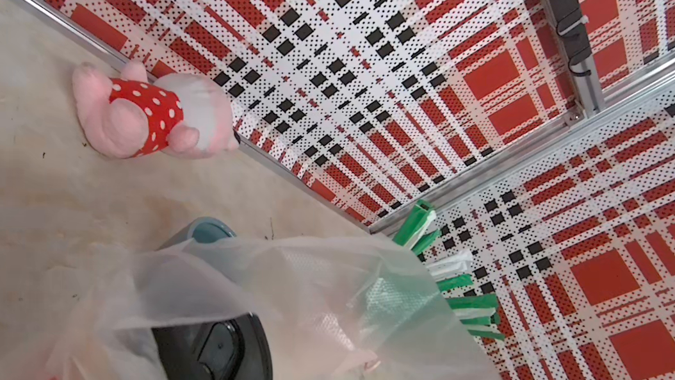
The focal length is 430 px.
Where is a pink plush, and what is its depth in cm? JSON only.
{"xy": [138, 116], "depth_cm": 38.6}
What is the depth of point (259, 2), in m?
0.557
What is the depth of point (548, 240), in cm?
75.9
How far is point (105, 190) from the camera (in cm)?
42.2
